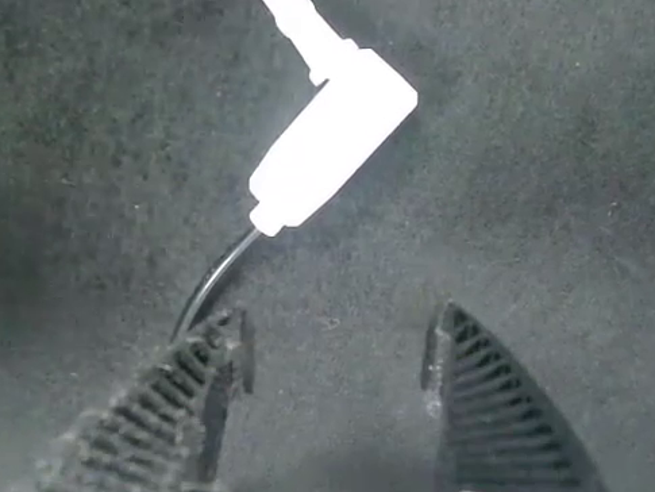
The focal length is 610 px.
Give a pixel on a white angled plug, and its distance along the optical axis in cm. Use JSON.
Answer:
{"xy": [330, 133], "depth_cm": 16.0}

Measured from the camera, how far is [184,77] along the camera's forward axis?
0.584 ft

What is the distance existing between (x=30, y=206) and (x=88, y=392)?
0.07m

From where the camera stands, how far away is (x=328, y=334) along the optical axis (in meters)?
0.20

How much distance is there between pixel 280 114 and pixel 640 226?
0.385 ft

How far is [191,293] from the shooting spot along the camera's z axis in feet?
0.65

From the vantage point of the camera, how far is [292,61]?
17.8 centimetres

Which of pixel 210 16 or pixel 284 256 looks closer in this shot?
pixel 210 16

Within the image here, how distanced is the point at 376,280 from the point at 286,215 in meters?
0.04

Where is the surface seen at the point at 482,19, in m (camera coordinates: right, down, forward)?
(0.044, -0.064, 0.177)

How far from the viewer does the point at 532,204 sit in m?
0.19

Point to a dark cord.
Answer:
[210, 287]

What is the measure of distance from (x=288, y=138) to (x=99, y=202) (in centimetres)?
6.7

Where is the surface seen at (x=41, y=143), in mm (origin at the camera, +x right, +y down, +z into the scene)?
(-87, -31, 182)

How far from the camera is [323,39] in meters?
0.16

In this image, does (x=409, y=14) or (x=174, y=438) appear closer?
(x=174, y=438)

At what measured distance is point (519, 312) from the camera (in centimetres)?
20.5

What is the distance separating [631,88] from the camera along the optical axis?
0.605ft

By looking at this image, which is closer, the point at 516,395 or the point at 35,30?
the point at 516,395
